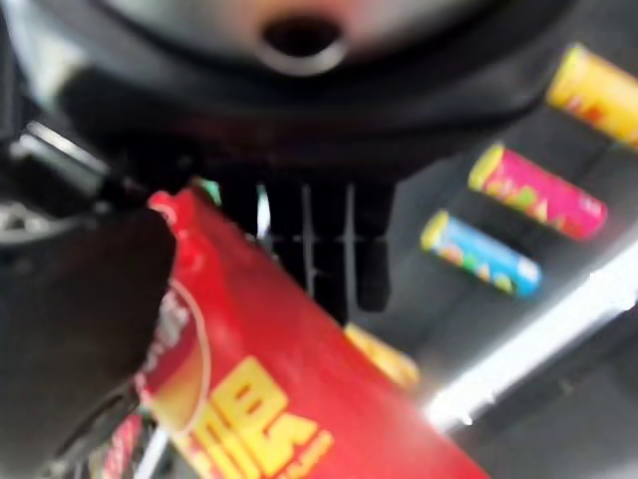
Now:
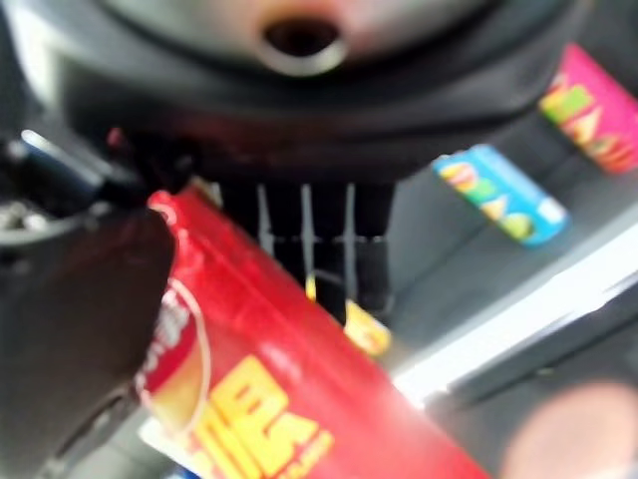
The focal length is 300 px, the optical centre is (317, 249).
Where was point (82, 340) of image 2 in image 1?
on the gripper
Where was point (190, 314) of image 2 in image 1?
moved
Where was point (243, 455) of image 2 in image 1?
moved
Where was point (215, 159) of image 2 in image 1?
on the gripper
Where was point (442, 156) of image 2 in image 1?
on the gripper
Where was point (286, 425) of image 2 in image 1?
moved
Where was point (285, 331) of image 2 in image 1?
moved
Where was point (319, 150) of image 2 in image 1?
on the gripper
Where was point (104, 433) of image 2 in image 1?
on the gripper
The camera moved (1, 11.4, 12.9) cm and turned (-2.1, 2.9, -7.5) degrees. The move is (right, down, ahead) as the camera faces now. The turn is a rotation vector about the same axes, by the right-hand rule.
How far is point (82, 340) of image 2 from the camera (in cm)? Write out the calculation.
In image 1: it moves with the camera, so can't triangulate
Depth by eye ≈ 6.1 cm
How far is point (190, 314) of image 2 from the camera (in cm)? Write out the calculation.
In image 1: it moved, so can't triangulate
Depth by eye ≈ 8.5 cm
